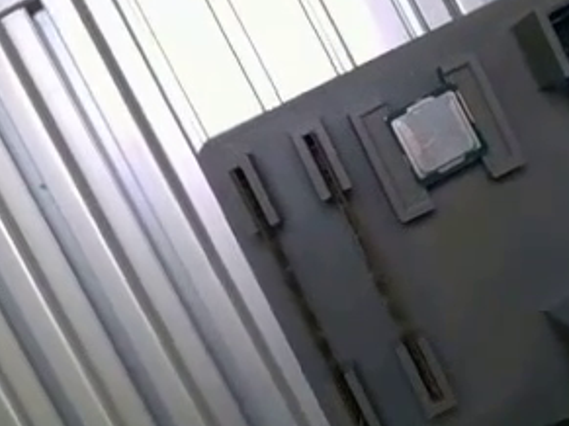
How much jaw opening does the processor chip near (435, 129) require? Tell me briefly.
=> Probably around 0.034 m.
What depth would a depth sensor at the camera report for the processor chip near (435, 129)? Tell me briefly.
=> 0.353 m or so.
